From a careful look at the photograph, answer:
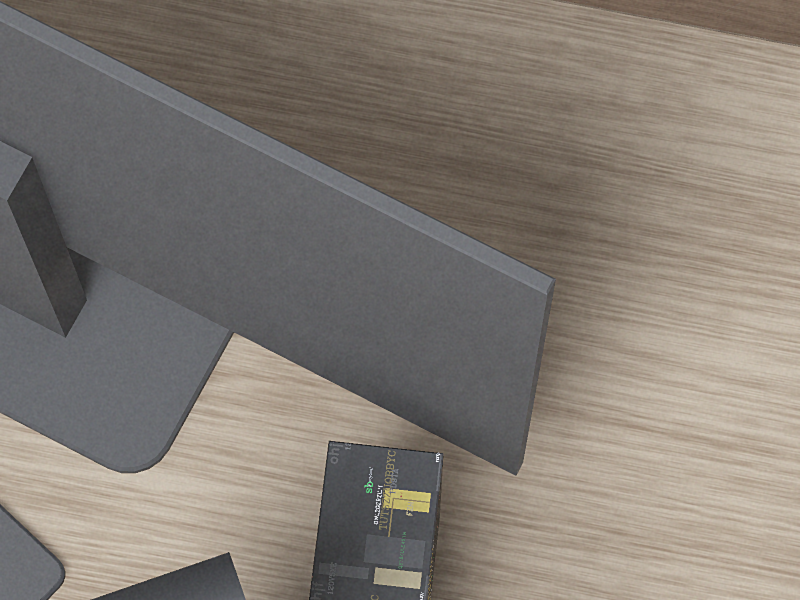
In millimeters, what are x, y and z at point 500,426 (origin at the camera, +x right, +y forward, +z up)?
(50, 1547, -63)

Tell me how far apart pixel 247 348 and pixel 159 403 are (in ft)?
0.20

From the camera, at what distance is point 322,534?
156.8cm

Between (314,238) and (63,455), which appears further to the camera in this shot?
(63,455)

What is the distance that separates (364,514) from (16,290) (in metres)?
0.26

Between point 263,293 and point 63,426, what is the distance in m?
0.26

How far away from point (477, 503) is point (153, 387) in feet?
0.64

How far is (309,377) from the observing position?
1767mm

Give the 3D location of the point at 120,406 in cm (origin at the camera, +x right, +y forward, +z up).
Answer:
(-15.9, 175.2, -6.0)

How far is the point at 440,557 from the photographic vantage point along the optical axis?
1.74 meters

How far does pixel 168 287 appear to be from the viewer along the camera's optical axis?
163.5 centimetres

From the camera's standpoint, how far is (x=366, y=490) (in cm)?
157.4

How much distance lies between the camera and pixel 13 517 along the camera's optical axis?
1.74 m

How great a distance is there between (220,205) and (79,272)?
372mm

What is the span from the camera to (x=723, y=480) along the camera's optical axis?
175.1 cm

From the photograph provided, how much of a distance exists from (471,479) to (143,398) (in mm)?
192

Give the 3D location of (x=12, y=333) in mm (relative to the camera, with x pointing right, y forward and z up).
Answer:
(-221, 1763, -19)

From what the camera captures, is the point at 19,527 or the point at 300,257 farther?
the point at 19,527

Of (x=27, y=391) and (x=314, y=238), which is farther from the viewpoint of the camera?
(x=27, y=391)

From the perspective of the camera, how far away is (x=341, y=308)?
1484 mm

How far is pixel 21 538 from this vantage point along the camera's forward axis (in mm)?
1734
